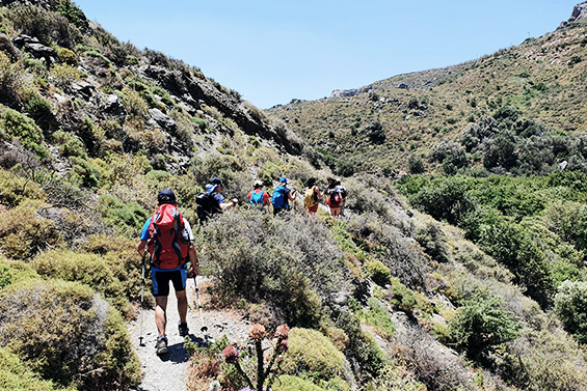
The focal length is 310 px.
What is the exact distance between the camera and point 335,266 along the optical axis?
7.74 meters

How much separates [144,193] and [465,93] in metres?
87.0

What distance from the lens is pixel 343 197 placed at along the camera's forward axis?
36.6ft

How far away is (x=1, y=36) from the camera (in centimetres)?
997

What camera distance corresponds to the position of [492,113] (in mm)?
65803

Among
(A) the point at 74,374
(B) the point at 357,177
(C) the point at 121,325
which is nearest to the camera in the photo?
(A) the point at 74,374

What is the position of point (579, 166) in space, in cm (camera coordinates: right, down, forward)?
(4066, -417, 4443)

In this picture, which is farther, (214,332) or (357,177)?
(357,177)

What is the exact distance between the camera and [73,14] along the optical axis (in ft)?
57.3

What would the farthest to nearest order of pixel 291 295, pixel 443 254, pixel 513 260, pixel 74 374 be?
pixel 513 260, pixel 443 254, pixel 291 295, pixel 74 374

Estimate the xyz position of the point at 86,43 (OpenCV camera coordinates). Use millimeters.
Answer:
(-11202, -8276, 16297)

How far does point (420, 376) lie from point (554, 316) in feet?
43.5

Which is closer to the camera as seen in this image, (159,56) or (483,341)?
(483,341)

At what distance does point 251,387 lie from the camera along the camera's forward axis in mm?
2560

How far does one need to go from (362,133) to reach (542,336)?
60.5 meters

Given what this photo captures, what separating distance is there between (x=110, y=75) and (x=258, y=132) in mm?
11144

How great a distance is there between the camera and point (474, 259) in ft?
58.5

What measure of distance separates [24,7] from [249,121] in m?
13.9

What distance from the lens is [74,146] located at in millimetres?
9038

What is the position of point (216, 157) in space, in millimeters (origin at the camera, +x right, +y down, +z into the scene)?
(-3542, -1773, 14015)

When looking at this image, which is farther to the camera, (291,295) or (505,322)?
(505,322)

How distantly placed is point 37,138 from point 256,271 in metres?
7.31

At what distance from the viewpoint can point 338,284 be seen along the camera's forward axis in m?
7.20
